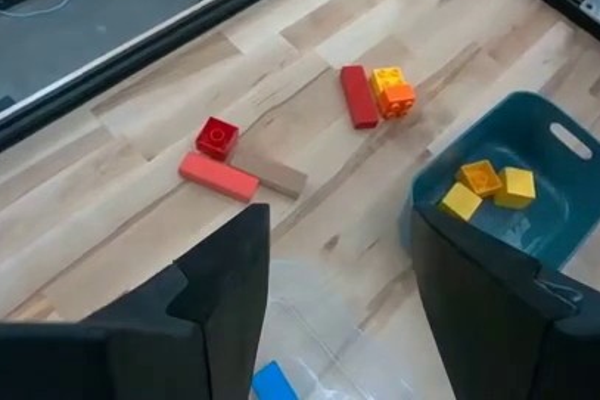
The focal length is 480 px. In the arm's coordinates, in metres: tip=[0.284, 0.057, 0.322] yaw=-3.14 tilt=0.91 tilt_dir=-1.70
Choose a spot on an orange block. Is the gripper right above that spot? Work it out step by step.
Orange block: pixel (204, 171)
Going straight down, the gripper lands at: (245, 374)
Error right in the picture: about -0.051 m
Error up in the picture: about 0.173 m
Picture right, in the arm's axes = (cos(yaw), sin(yaw)) = (cos(-3.14), sin(-3.14)) = (-1.000, -0.002)
Picture up, in the arm's axes = (-sin(yaw), cos(yaw)) = (0.002, -1.000)
Move = error right * picture right + error up * picture up = -0.051 * (-1.000, -0.002) + 0.173 * (0.002, -1.000) = (0.051, -0.173) m
Target = tip + move = (0.284, 0.057) + (0.051, -0.173) = (0.335, -0.116) m
Distance to move = sqrt(0.051^2 + (-0.173)^2) = 0.180 m
Lined up (within 0.02 m)? 0.180 >= 0.02, so no
